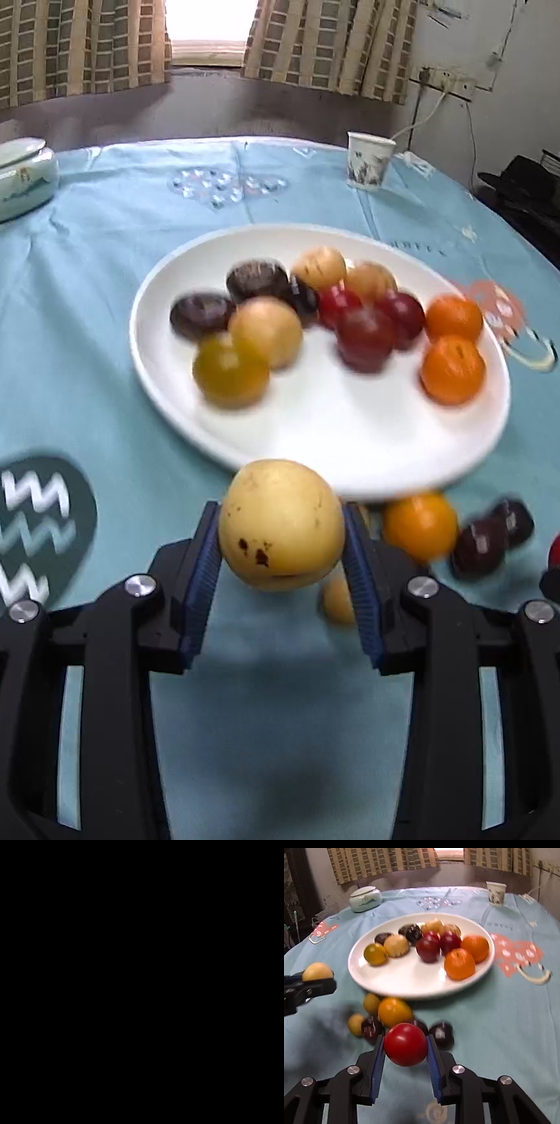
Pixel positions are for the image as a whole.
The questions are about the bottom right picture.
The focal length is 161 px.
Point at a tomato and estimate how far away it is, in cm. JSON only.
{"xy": [405, 1044], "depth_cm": 10.1}
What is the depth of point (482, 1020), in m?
0.181
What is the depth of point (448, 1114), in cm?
12.1
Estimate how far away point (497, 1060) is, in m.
0.145
